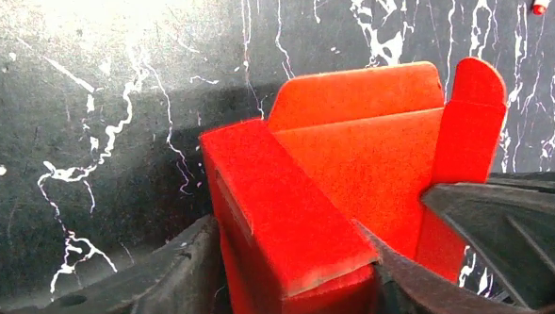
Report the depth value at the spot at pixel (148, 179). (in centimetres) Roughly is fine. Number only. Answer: 17
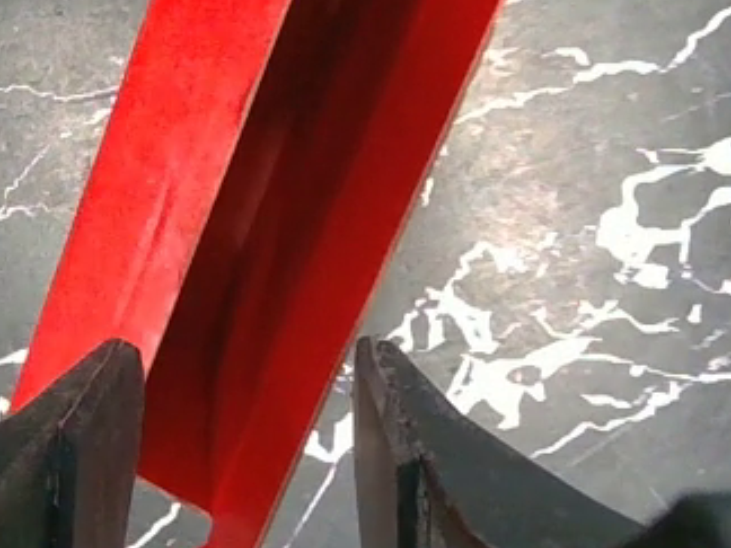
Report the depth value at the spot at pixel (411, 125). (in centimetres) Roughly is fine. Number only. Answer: 16
